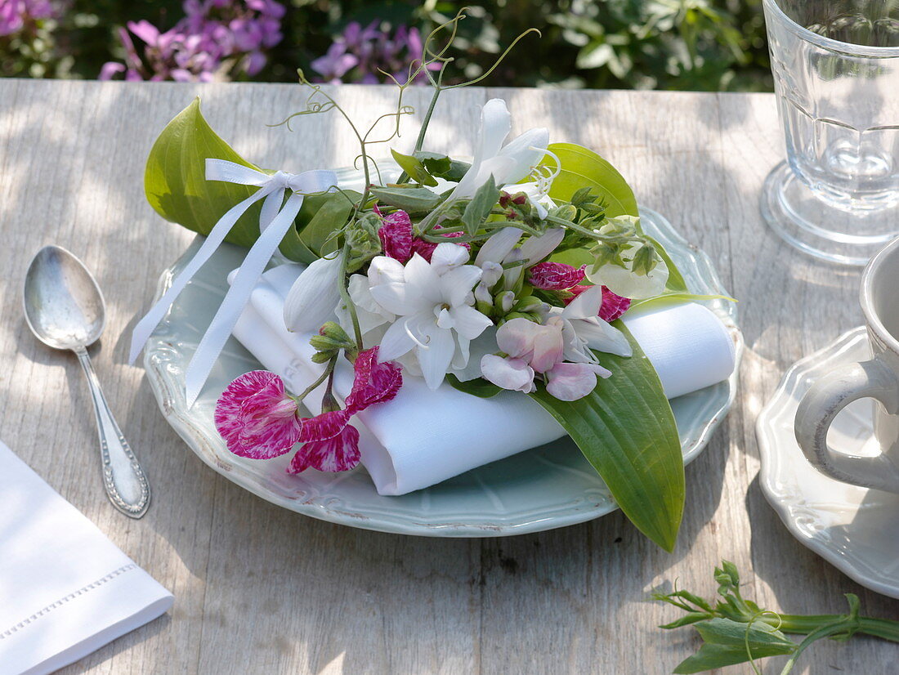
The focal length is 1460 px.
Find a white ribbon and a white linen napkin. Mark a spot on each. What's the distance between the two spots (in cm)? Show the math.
White ribbon: pixel (251, 265), depth ≈ 55.7 cm
White linen napkin: pixel (455, 415), depth ≈ 52.2 cm
Gap in the image plane ≈ 9.5 cm
Depth gap = 55.7 - 52.2 = 3.5 cm
Straight-line distance = √(gap in the image plane² + depth gap²) = √(9.5² + 3.5²) = 10.1 cm
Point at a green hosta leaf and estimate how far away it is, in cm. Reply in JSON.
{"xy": [629, 441], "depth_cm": 52.0}
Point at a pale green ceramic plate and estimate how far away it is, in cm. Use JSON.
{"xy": [445, 502], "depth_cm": 52.0}
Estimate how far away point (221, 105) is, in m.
0.739
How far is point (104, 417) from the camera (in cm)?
58.0
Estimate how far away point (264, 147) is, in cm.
71.4
